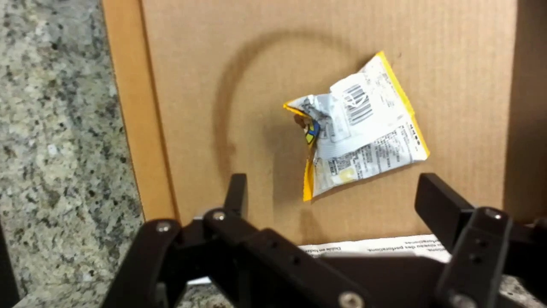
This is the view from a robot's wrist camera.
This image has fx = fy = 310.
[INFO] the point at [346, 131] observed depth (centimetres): 21.9
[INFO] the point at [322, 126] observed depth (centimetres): 22.7
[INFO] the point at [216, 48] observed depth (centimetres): 24.2
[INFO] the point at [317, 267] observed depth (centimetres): 8.2
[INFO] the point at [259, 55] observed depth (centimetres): 24.3
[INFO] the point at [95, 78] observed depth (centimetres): 25.1
